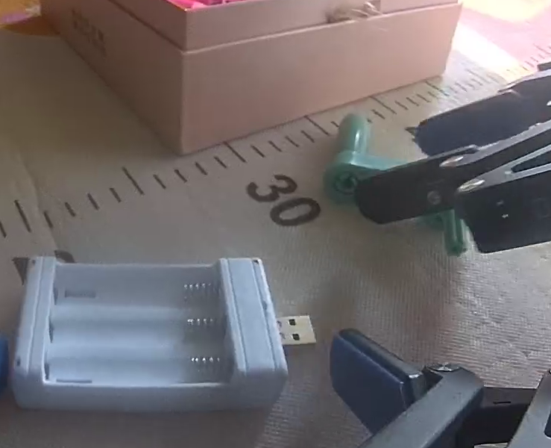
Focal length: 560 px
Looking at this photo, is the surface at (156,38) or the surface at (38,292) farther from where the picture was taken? surface at (156,38)
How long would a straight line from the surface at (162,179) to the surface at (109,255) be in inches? 1.9
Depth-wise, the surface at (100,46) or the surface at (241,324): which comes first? surface at (241,324)
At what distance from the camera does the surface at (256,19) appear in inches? 8.8
